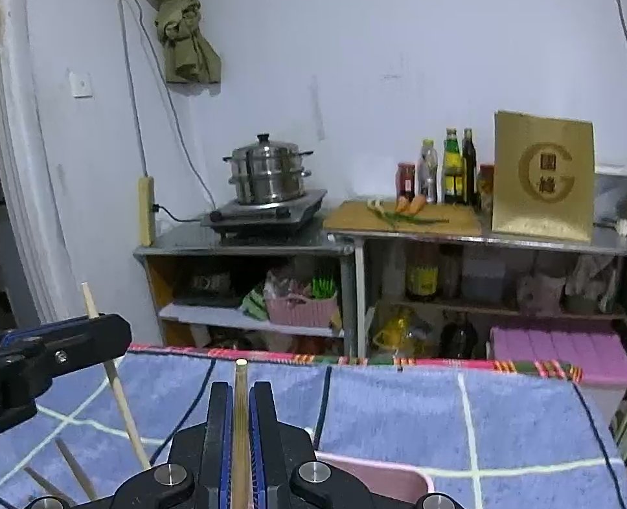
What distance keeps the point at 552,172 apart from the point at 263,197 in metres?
0.873

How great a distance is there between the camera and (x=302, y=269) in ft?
4.005

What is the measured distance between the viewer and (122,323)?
0.512ft

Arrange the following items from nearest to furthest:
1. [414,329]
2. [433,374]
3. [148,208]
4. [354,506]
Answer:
[354,506]
[433,374]
[148,208]
[414,329]

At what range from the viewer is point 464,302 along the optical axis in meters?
1.353

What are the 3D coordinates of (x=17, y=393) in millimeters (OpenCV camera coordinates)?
(-81, 38, 83)

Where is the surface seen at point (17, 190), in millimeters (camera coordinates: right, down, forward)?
(-860, -217, 938)

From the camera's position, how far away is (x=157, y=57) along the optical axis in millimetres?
1346

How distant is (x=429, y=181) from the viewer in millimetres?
1382

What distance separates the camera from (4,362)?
82mm

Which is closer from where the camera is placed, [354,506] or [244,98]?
[354,506]

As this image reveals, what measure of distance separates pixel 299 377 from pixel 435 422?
7.04 inches

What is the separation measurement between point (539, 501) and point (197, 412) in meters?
0.397

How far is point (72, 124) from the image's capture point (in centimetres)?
99.9

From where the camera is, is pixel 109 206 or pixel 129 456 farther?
pixel 109 206

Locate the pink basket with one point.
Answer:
(368,482)

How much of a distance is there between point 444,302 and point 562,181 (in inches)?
25.11

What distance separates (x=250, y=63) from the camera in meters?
1.462
